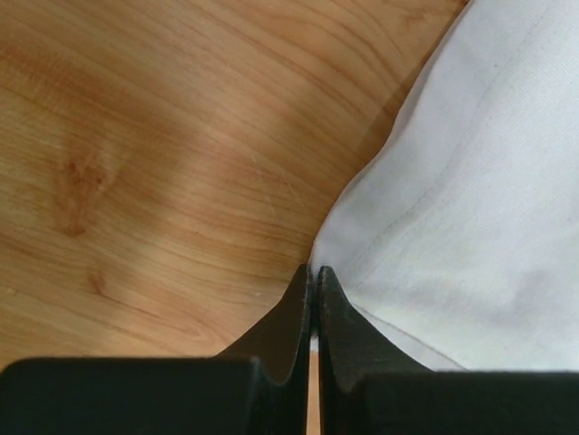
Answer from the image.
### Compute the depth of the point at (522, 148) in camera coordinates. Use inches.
5.6 in.

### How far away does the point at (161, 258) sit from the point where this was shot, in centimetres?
14.7 cm.

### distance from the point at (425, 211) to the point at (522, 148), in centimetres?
3.8 cm.

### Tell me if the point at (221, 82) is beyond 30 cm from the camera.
No.

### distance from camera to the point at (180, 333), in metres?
0.157 m.

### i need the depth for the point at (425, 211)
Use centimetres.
14.9 cm.

